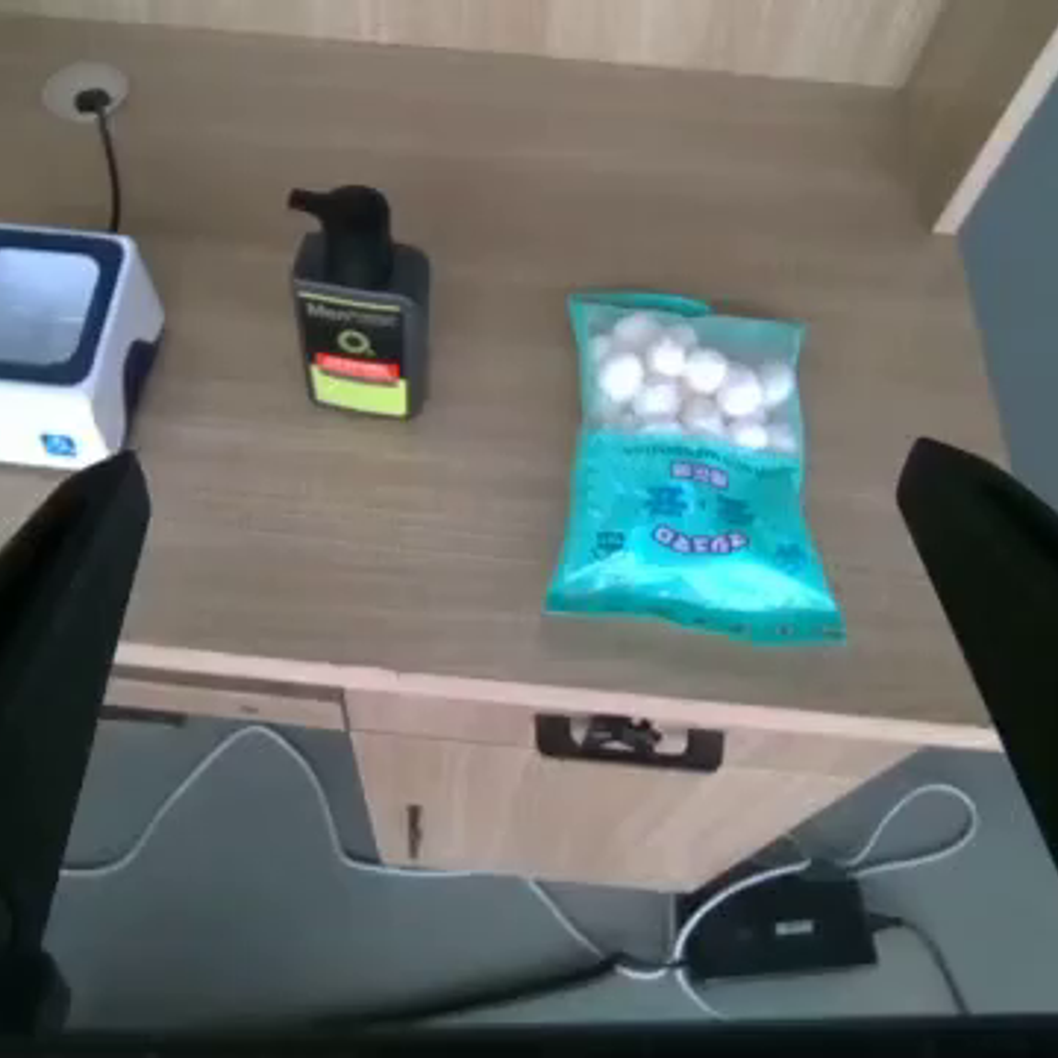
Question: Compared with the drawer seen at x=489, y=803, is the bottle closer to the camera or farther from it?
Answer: closer

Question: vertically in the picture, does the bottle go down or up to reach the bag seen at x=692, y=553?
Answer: down

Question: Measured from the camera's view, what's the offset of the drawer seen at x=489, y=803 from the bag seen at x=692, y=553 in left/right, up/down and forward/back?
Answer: 8.2cm left, 21.4cm down and 32.0cm forward

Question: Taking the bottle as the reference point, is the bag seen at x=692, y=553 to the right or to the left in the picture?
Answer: right

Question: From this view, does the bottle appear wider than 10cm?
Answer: no

